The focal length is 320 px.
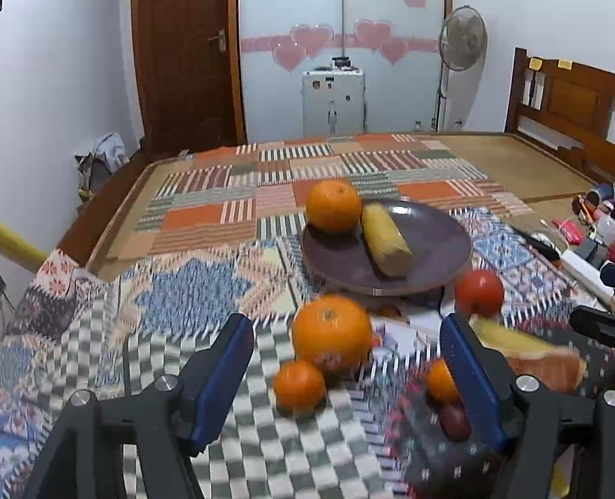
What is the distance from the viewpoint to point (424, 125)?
2.21 metres

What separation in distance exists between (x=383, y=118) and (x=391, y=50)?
51.4 centimetres

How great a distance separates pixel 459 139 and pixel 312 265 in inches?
53.67

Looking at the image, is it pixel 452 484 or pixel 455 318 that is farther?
pixel 452 484

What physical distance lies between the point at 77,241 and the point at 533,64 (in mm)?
2026

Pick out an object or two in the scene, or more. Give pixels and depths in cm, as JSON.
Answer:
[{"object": "small orange", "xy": [298, 385], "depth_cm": 20.9}, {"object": "big orange", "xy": [331, 331], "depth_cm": 22.7}, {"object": "red tomato", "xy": [478, 292], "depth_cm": 25.5}, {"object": "dark reddish fruit", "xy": [454, 422], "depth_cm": 18.1}, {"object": "brown plate", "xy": [431, 243], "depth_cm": 36.2}, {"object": "cloth-covered bench", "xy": [263, 463], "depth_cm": 18.2}]

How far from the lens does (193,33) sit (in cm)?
208.2

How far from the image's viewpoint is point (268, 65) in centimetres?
187.1

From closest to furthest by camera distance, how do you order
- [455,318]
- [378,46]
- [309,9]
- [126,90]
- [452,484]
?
[455,318] → [452,484] → [309,9] → [378,46] → [126,90]

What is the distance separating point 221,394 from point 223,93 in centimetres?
277.4

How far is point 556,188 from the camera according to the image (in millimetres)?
910

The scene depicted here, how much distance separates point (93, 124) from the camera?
5.607 ft

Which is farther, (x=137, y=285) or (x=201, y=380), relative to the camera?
(x=137, y=285)

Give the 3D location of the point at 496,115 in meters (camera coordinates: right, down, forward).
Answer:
(1.140, -0.822, 1.607)

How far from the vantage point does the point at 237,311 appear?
1.036ft

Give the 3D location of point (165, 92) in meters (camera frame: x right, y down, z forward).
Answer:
(-1.248, -1.299, 2.327)

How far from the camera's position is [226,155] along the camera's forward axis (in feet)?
4.17

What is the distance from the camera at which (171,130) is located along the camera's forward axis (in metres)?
2.53
